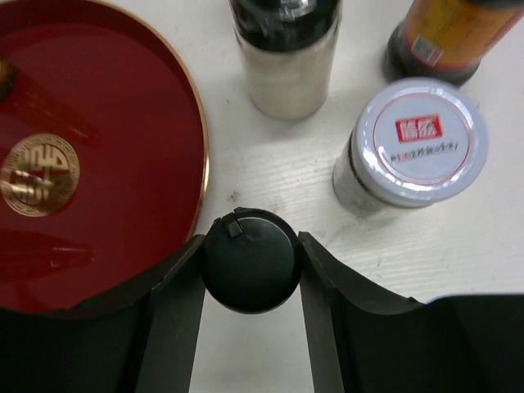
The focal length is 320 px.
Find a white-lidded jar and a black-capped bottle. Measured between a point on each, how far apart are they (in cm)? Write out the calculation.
White-lidded jar: at (417, 139), depth ≈ 15.1 cm
Black-capped bottle: at (250, 265), depth ≈ 12.6 cm
Offset in the image plane ≈ 9.5 cm
Depth offset = 15.1 − 12.6 = 2.5 cm
Distance = √(offset in the image plane² + depth offset²) = √(9.5² + 2.5²) = 9.8 cm
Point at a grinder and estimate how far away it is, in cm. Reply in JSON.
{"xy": [284, 61], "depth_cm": 17.7}
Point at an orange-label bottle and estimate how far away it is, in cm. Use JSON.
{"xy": [446, 28], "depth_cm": 17.9}
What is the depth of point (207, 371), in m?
0.23
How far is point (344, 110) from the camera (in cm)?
25.5
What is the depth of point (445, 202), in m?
0.24
